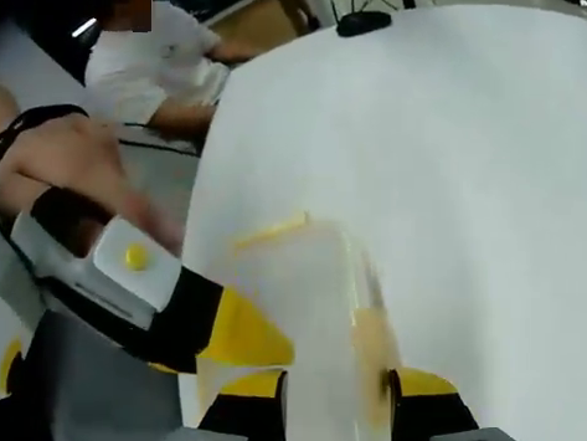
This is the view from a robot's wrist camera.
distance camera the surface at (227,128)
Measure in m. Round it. 0.39 meters
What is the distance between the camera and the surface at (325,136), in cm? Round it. 28 centimeters
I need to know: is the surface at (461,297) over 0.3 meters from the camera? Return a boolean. False
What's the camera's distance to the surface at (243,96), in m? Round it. 0.42 meters
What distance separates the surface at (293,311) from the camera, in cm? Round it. 21 centimeters
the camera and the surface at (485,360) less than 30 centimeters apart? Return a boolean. True
